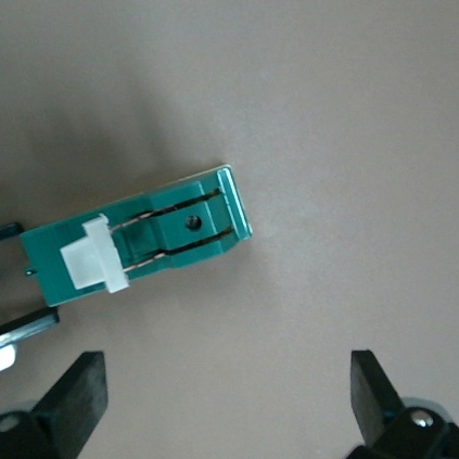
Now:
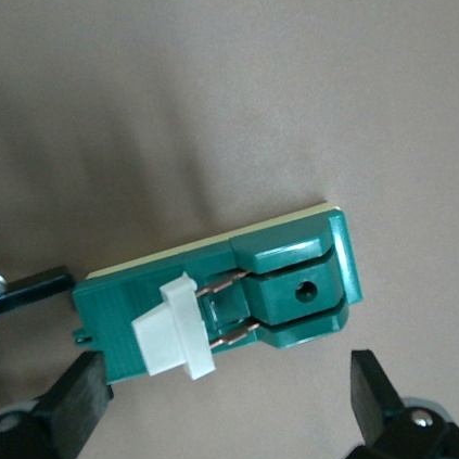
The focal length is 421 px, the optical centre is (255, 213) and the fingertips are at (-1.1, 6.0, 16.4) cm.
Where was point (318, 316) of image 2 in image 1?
[204, 242]
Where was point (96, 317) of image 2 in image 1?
[38, 253]
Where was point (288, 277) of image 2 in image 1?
[177, 212]
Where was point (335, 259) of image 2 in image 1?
[221, 201]
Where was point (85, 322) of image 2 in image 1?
[30, 258]
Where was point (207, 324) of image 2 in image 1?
[123, 253]
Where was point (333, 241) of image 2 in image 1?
[219, 187]
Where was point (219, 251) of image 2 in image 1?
[132, 198]
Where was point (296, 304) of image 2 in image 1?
[186, 233]
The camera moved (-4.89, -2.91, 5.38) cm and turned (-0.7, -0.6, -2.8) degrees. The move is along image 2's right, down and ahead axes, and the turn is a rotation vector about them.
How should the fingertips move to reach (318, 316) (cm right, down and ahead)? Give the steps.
Match in image 1: (204, 242)
Lens distortion: small
With the camera's turn undone = (204, 242) rotated by (0.7, 0.6, 2.8) degrees = (207, 234)
Disparity in x = 207 − 318 = -111 px
Pixels from centre = 207 − 255 = -48 px
Depth = (focal length × move right − pixels from centre × move ahead) / disparity = (421 × (-4.89) − (-48) × 5.38) / (-111) = (-2058.69 − (-258.24)) / (-111) = -1800.45 / (-111) = 16.2 cm
Right of the camera = (x − centre x) × depth / focal length = (318 − 255) × 16.2 / 421 = 2.4 cm
Down from the camera = (y − centre y) × depth / focal length = (316 − 213) × 16.2 / 421 = 4.0 cm
Offset = (right, down, depth) − fingertips = (2.4, 4.0, 16.2) − (-1.1, 6.0, 16.4) = (3.5, -2.0, -0.2) cm
Would the fingertips close on that exact spot? no
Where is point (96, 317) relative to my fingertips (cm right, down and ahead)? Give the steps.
Match in image 1: (38, 253)
Lens distortion: small
With the camera's turn undone = (38, 253) rotated by (0.7, 0.6, 2.8) degrees = (42, 237)
Disparity in y = 237 − 317 = -80 px
Pixels from centre = 237 − 213 = 24 px
Depth = (focal length × move down − pixels from centre × move ahead) / disparity = (421 × (-2.91) − 24 × 5.38) / (-80) = (-1225.11 − 129.12) / (-80) = -1354.23 / (-80) = 16.9 cm
Right of the camera = (x − centre x) × depth / focal length = (96 − 255) × 16.9 / 421 = -6.4 cm
Down from the camera = (y − centre y) × depth / focal length = (317 − 213) × 16.9 / 421 = 4.2 cm
Offset = (right, down, depth) − fingertips = (-6.4, 4.2, 16.9) − (-1.1, 6.0, 16.4) = (-5.3, -1.8, 0.5) cm
Would the fingertips close on that exact spot? no
